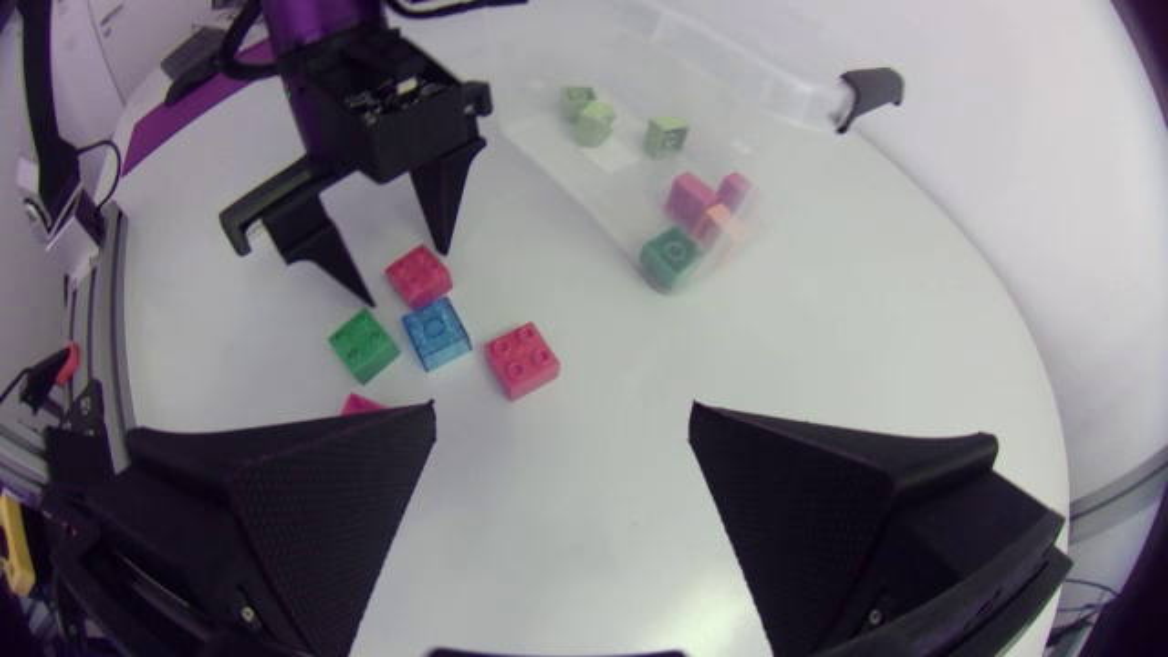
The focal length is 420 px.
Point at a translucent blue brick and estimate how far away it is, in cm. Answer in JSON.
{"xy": [435, 329], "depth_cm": 23.2}
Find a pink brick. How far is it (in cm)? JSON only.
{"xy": [521, 358], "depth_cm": 22.7}
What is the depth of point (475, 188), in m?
0.317
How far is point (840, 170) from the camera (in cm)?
39.9
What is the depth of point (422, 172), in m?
0.223
